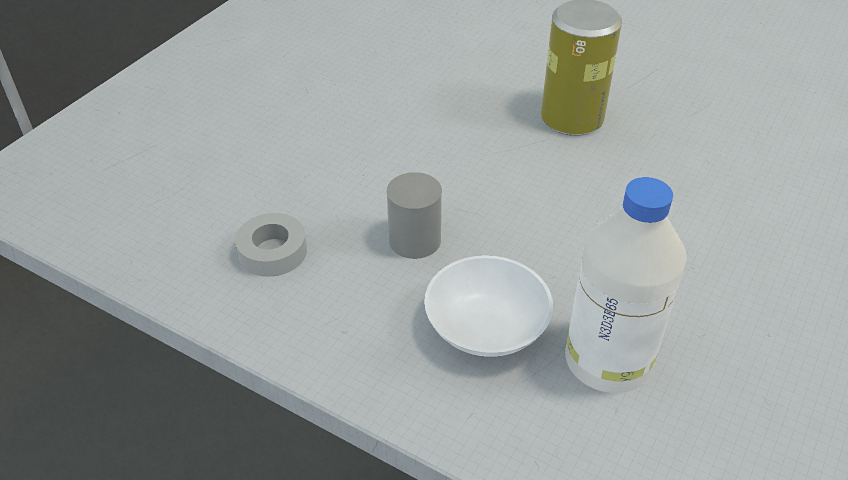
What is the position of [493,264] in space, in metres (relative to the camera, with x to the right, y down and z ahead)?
(0.058, 0.020, 0.702)

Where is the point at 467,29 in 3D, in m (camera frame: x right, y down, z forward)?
(0.052, -0.253, 1.015)

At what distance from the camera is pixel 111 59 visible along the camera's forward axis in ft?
8.400

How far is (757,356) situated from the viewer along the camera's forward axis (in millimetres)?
664

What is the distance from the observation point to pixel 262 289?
2.350ft

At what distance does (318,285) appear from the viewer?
719mm

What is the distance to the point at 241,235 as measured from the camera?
0.736m

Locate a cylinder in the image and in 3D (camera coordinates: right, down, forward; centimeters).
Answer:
(414, 215), at (-0.8, -2.0, 70.5)

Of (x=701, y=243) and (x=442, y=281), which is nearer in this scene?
(x=442, y=281)

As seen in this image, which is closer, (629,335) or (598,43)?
(629,335)

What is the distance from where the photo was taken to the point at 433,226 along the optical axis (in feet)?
2.372

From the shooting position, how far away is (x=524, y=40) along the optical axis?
0.996 m

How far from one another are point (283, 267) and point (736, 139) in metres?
0.477

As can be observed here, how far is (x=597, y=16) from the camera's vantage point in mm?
798

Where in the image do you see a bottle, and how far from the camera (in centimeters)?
[626, 290], 56.1 centimeters

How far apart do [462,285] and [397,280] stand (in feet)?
0.193

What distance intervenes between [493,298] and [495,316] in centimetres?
1.9

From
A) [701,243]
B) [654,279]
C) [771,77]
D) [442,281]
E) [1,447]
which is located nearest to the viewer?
[654,279]
